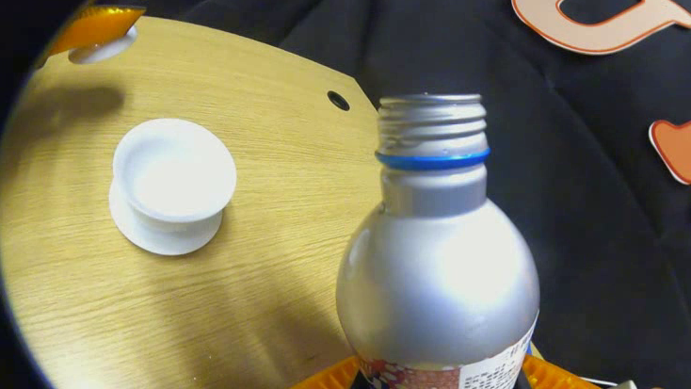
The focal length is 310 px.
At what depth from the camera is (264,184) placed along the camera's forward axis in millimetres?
324

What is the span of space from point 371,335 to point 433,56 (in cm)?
58.3

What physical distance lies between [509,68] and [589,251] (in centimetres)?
37.5

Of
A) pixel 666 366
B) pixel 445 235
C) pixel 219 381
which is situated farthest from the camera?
pixel 666 366

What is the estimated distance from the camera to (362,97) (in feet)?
2.12

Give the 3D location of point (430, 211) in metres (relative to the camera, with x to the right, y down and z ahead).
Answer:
(0.021, 0.005, 0.074)

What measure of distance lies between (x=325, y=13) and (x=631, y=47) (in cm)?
63.2

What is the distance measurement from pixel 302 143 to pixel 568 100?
1.328ft

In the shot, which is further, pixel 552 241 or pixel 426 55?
pixel 426 55

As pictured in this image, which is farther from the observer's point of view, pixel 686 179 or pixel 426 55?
pixel 426 55

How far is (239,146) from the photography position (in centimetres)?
33.7

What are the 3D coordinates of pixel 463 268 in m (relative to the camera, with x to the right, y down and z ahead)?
(0.029, 0.021, 0.068)

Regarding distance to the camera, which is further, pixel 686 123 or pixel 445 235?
pixel 686 123

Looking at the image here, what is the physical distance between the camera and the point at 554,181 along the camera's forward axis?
0.38 meters

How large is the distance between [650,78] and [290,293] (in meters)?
0.57

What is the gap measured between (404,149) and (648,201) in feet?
1.46

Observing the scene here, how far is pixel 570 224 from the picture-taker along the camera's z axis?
0.36 metres

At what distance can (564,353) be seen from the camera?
0.36 m

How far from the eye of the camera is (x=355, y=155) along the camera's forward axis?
47.7 centimetres

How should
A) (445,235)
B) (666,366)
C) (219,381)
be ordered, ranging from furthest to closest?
(666,366)
(219,381)
(445,235)

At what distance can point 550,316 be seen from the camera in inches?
15.20

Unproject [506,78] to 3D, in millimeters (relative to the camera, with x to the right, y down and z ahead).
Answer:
(254, -233, 426)

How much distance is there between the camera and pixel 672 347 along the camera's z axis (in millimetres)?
198
